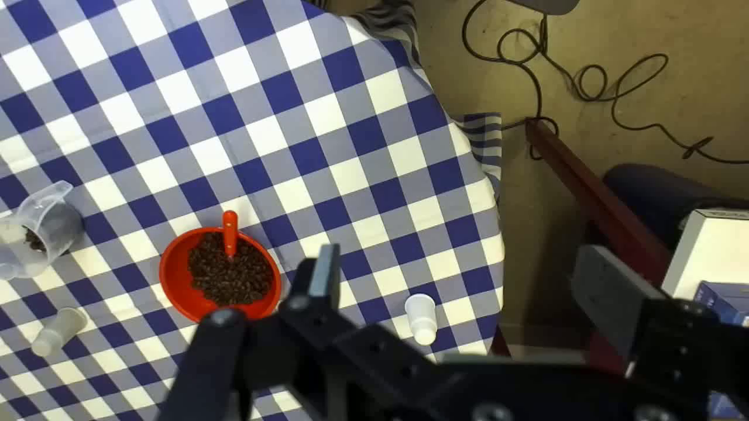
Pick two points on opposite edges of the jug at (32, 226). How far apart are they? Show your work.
Physical span ≈ 8.1 cm
Edge pixels: (20, 203), (52, 262)
Span in pixels = √((52 − 20)² + (262 − 203)²) = 67 px
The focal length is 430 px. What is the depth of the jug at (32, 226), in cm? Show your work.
Distance from the camera = focal length × physical span / span in pixels = 430 × 8.1 / 67 = 52.0 cm
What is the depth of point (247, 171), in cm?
57.0
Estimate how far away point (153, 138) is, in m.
0.555
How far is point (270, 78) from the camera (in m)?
0.523
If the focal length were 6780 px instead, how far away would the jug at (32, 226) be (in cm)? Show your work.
Distance from the camera = focal length × physical span / span in pixels = 6780 × 8.1 / 67 = 819.7 cm
